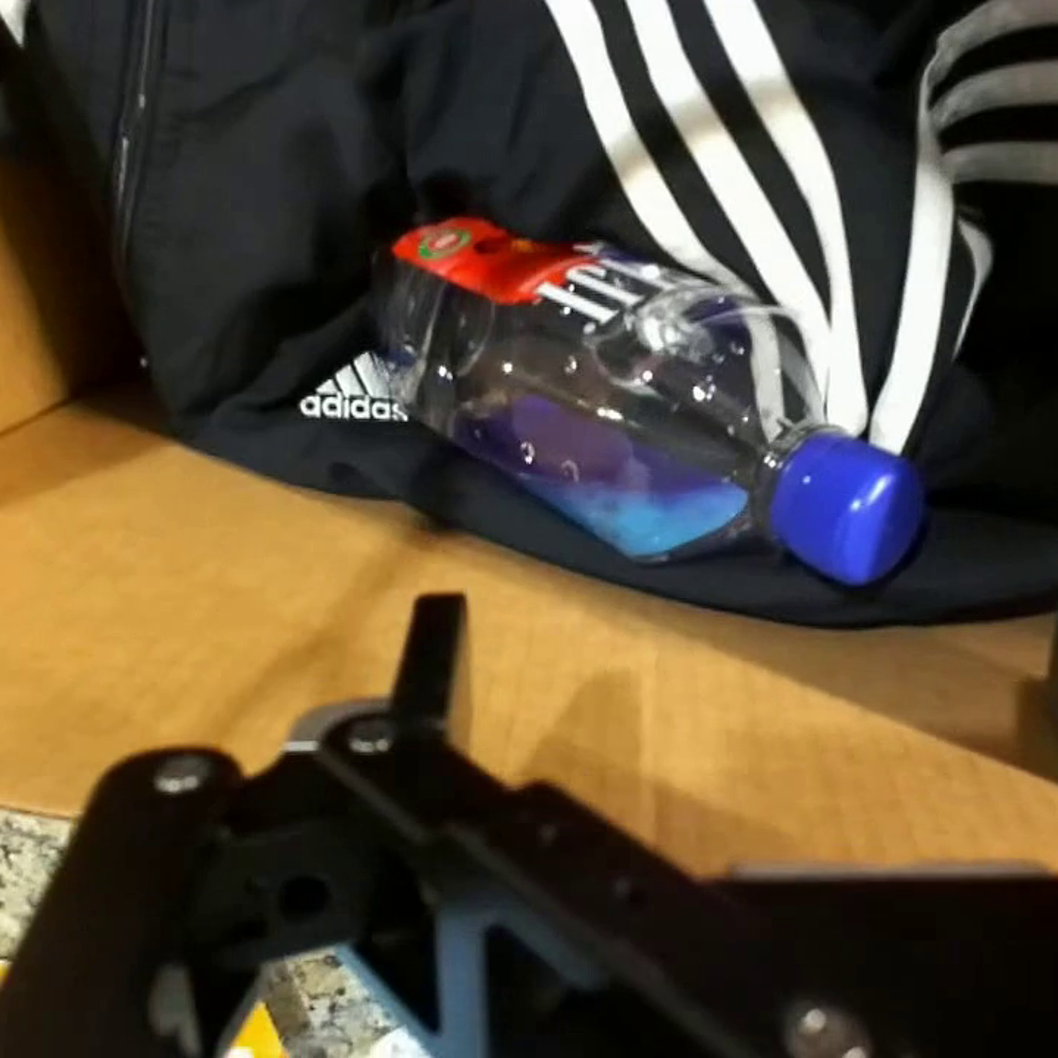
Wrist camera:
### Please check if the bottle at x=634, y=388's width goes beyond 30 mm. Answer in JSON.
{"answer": true}

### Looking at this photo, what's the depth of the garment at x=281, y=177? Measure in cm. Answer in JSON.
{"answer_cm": 28.1}

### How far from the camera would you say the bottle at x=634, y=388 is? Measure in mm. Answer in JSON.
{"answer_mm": 251}

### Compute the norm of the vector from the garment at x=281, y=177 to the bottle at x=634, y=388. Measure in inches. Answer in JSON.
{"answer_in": 4.4}

